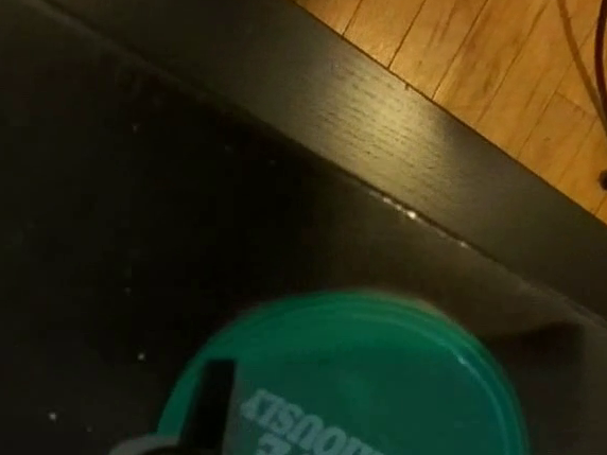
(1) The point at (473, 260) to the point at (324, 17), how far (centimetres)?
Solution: A string stretched from the point at (473, 260) to the point at (324, 17) would measure 76.5 cm.
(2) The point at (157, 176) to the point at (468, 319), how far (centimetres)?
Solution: A string stretched from the point at (157, 176) to the point at (468, 319) would measure 7.7 cm.
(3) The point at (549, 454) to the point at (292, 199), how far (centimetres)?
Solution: A string stretched from the point at (549, 454) to the point at (292, 199) would measure 9.0 cm.
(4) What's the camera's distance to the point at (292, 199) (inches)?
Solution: From the viewpoint of this photo, the point at (292, 199) is 6.6 in away.
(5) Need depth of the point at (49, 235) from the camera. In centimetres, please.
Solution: The point at (49, 235) is at a depth of 16.5 cm.
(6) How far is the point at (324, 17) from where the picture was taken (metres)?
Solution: In camera coordinates, the point at (324, 17) has a depth of 0.902 m.
